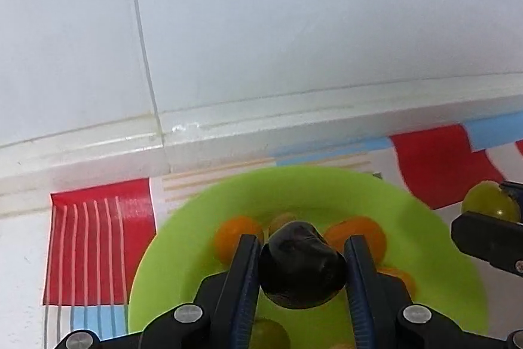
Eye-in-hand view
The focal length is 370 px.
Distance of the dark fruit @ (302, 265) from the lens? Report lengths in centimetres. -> around 10.4 centimeters
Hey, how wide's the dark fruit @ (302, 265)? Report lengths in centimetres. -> around 2.7 centimeters
